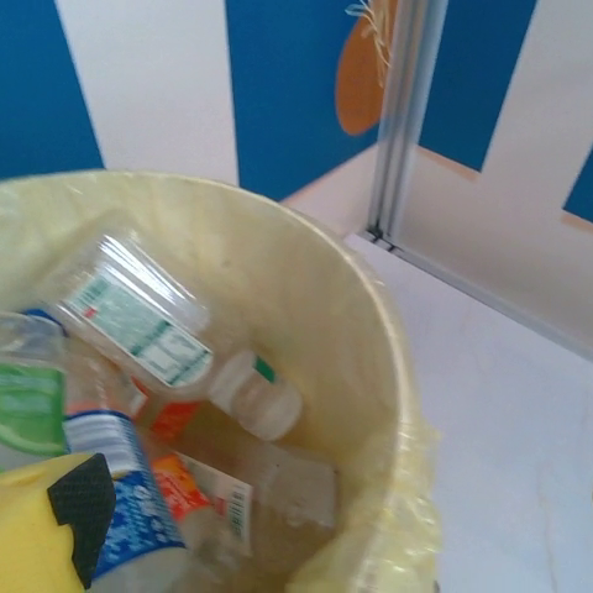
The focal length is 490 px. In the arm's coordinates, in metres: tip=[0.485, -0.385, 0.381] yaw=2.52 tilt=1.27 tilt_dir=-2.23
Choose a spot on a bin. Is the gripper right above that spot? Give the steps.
Bin: at (323, 318)
Where the gripper would land: (333, 581)
Offset right in the image ~ -0.005 m
Offset up in the image ~ 0.128 m
Image right, in the arm's axes = (cos(yaw), sin(yaw)) = (cos(2.52), sin(2.52)) = (-0.813, 0.582)
Image up, in the arm's axes = (-sin(yaw), cos(yaw)) = (-0.582, -0.813)
Move = offset right * image right + offset up * image up = -0.005 * (-0.813, 0.582) + 0.128 * (-0.582, -0.813) = (-0.070, -0.107) m
New position = tip + move = (0.485, -0.385) + (-0.070, -0.107) = (0.415, -0.492) m
Length of the move = sqrt((-0.070)**2 + (-0.107)**2) = 0.128 m
Lined up (within 0.02 m)? 0.128 >= 0.02, so no
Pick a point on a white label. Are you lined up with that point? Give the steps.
White label: at (161, 346)
Where the gripper would land: (333, 581)
Offset right in the image ~ -0.089 m
Offset up in the image ~ 0.122 m
Image right, in the arm's axes = (cos(yaw), sin(yaw)) = (cos(2.52), sin(2.52)) = (-0.813, 0.582)
Image up, in the arm's axes = (-sin(yaw), cos(yaw)) = (-0.582, -0.813)
Move = offset right * image right + offset up * image up = -0.089 * (-0.813, 0.582) + 0.122 * (-0.582, -0.813) = (0.001, -0.151) m
New position = tip + move = (0.485, -0.385) + (0.001, -0.151) = (0.486, -0.536) m
Length of the move = sqrt(0.001**2 + (-0.151)**2) = 0.151 m
Lined up (within 0.02 m)? 0.151 >= 0.02, so no
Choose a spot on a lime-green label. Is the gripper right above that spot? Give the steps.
Lime-green label: at (15, 398)
Where the gripper would land: (333, 581)
Offset right in the image ~ -0.118 m
Offset up in the image ~ 0.060 m
Image right, in the arm's axes = (cos(yaw), sin(yaw)) = (cos(2.52), sin(2.52)) = (-0.813, 0.582)
Image up, in the arm's axes = (-sin(yaw), cos(yaw)) = (-0.582, -0.813)
Move = offset right * image right + offset up * image up = -0.118 * (-0.813, 0.582) + 0.060 * (-0.582, -0.813) = (0.061, -0.117) m
New position = tip + move = (0.485, -0.385) + (0.061, -0.117) = (0.546, -0.502) m
Length of the move = sqrt(0.061**2 + (-0.117)**2) = 0.132 m
Lined up (within 0.02 m)? 0.132 >= 0.02, so no
